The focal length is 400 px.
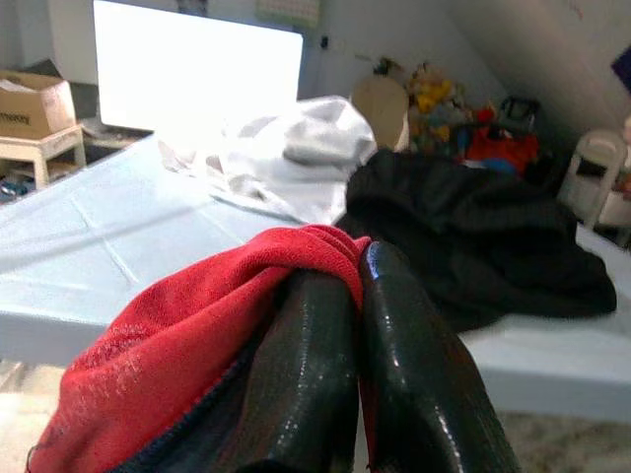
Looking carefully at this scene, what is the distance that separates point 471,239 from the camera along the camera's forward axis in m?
0.35

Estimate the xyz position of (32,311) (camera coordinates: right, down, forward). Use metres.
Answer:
(-0.174, 0.049, 0.245)

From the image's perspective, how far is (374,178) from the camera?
1.241 feet

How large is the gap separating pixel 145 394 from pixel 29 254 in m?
0.29

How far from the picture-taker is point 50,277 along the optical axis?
27.9 cm

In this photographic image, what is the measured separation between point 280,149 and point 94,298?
254 millimetres

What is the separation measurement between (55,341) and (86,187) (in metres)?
0.26

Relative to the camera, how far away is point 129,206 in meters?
0.42

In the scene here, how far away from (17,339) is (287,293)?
9.89 inches

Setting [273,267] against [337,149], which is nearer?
[273,267]

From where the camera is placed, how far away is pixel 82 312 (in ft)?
0.82

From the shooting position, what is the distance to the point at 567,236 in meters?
0.37

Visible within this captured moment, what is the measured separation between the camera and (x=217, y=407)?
0.270 ft

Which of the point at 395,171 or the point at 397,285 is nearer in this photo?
the point at 397,285

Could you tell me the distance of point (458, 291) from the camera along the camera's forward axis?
1.029 ft

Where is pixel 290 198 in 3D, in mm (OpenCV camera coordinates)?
(-28, -40, 460)

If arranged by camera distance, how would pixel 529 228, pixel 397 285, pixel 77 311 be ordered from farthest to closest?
pixel 529 228 > pixel 77 311 > pixel 397 285
